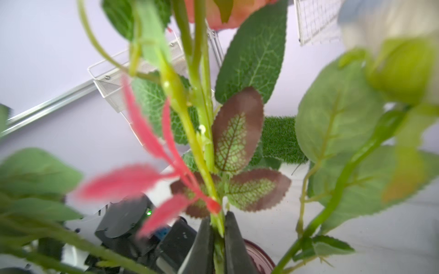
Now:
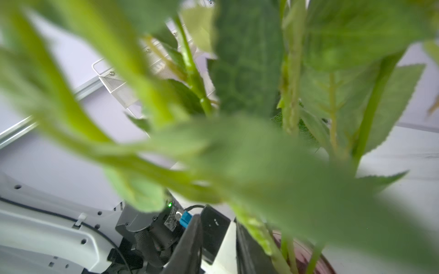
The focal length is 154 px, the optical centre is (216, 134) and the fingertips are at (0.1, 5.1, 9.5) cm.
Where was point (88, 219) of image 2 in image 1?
[70, 222]
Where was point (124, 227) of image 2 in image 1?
[103, 233]
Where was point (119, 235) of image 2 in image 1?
[97, 240]
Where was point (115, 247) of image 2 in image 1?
[92, 252]
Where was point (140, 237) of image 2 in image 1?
[117, 243]
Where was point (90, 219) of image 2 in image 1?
[71, 223]
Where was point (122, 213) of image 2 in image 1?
[103, 218]
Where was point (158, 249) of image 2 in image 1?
[135, 255]
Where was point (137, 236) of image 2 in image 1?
[114, 242]
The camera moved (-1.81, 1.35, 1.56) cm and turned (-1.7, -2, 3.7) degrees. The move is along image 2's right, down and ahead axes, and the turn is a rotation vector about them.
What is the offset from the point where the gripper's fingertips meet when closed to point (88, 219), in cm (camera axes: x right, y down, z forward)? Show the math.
Same point in image 1: (70, 222)
Lens distortion: small
Corrected for the turn = (70, 222) rotated by (1.7, 2, -3.7) degrees = (88, 222)
Shift in y = 222 - 219 = 3 px, too small to triangulate
Depth by eye ≈ 21.4 cm
Right of the camera ≈ -17.9 cm
Down from the camera ≈ 11.0 cm
Offset = (right, down, depth) - fingertips = (-17.9, 11.0, 21.4) - (0.1, 5.1, 9.5) = (-18.0, 5.9, 11.9) cm
Between the fingers? no
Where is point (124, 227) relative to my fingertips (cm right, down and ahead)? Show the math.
Same point in image 1: (103, 233)
Lens distortion: small
Corrected for the turn = (103, 233) rotated by (1.7, 2, -3.7) degrees = (119, 231)
Shift in x = 119 - 124 = -5 px, too small to triangulate
Depth by eye ≈ 18.0 cm
Right of the camera ≈ -10.8 cm
Down from the camera ≈ 10.2 cm
Offset = (right, down, depth) - fingertips = (-10.8, 10.2, 18.0) - (0.1, 5.1, 9.5) = (-10.9, 5.1, 8.5) cm
Between the fingers? no
